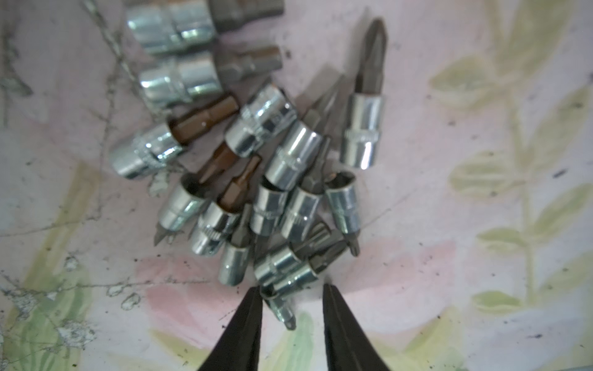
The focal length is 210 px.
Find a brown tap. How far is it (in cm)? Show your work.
Position in the image: (188, 128)
Endpoints: (174, 137), (235, 99)
Span in the image = sqrt((235 - 174)**2 + (137 - 99)**2) = 72 px
Actual span ~ 1.9 cm
Distance from the camera = focal length * actual span / span in the image = 210 * 1.9 / 72 = 5.5 cm
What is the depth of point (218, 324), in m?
0.110
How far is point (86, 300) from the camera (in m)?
0.102
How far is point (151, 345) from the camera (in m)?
0.120
